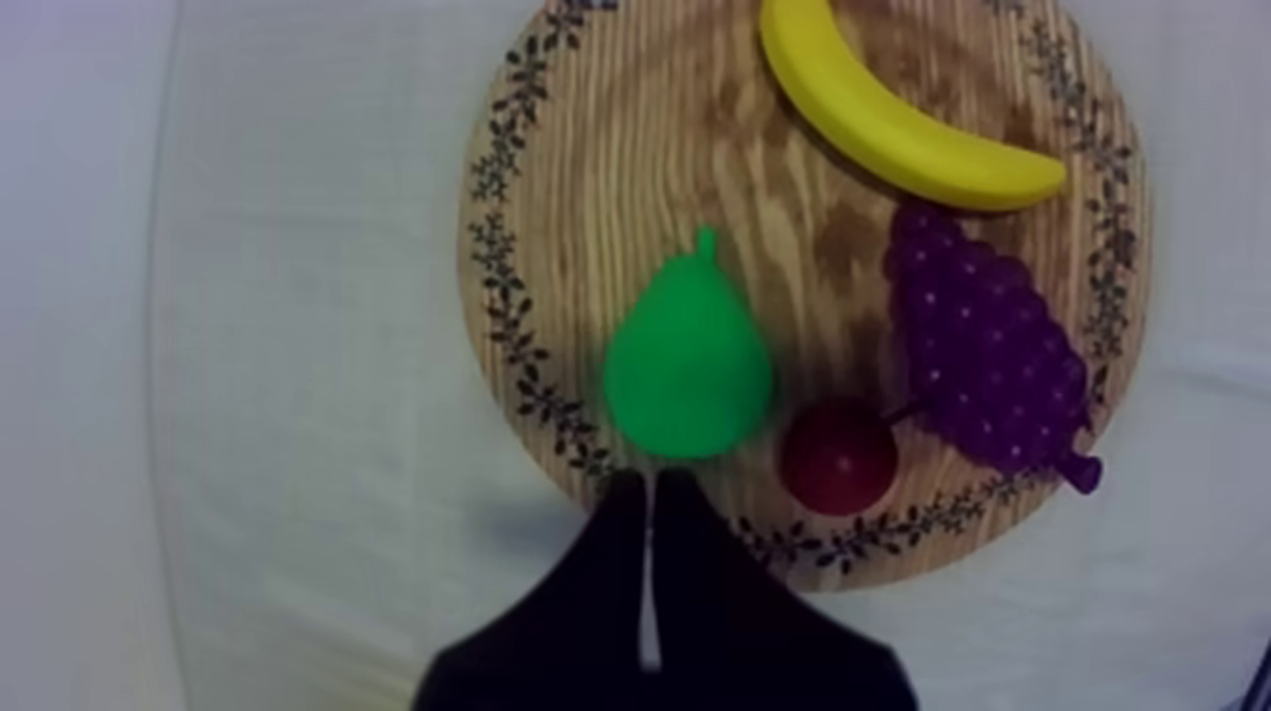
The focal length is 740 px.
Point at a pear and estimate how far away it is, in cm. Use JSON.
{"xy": [687, 364], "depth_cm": 28.5}
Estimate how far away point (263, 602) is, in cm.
42.3
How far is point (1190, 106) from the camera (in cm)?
26.4
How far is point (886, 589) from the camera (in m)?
0.34
